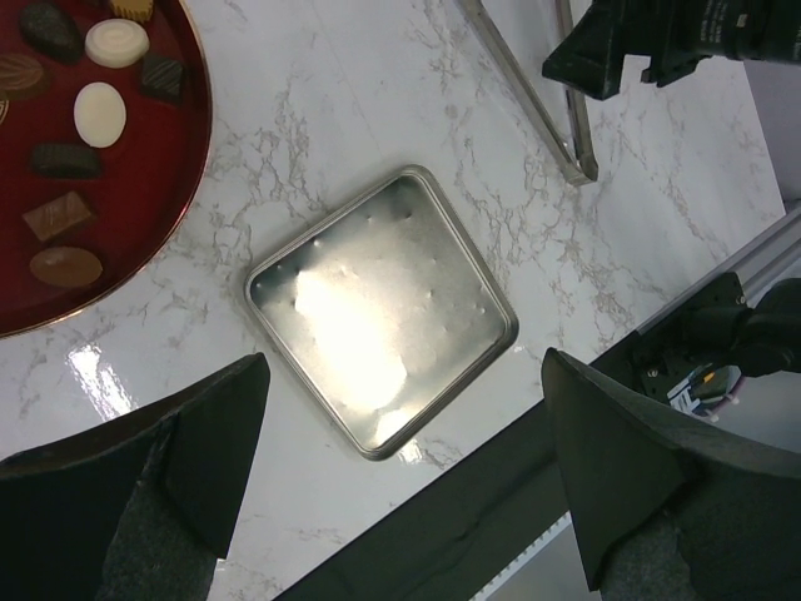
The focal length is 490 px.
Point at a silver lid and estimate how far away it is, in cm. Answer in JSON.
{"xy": [376, 313], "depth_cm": 40.3}
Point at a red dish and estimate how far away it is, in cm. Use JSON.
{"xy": [175, 163], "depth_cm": 33.6}
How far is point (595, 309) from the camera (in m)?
0.505
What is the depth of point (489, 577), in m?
0.446
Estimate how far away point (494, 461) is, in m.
0.451
